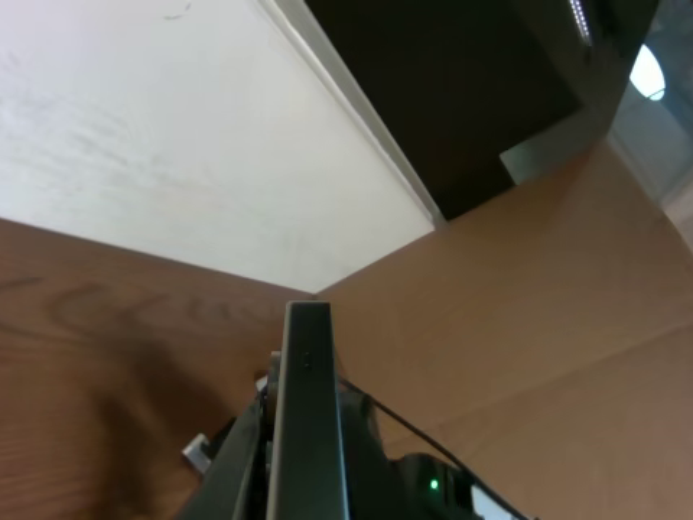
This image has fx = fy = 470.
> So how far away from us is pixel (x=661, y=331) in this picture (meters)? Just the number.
0.941
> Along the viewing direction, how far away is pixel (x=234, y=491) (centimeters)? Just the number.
6.0
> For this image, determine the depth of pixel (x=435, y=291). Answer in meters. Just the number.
1.138
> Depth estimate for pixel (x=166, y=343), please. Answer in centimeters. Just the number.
62.5
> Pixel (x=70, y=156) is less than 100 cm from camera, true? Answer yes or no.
Yes
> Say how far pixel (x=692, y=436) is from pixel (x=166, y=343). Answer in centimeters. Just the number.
94.0
